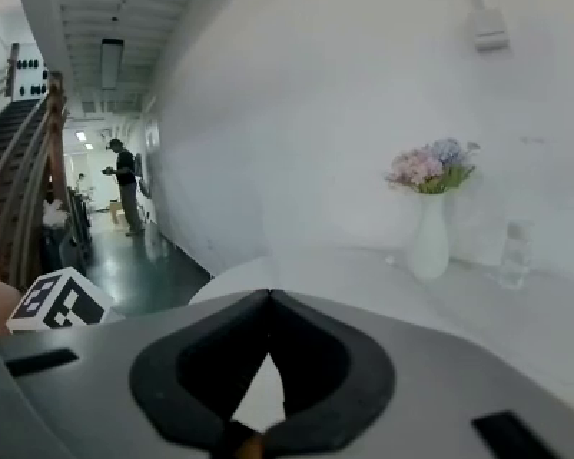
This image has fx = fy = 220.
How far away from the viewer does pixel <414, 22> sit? around 363 millimeters
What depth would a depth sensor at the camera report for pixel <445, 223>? around 504 millimeters
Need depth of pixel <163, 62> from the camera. around 1767 millimeters
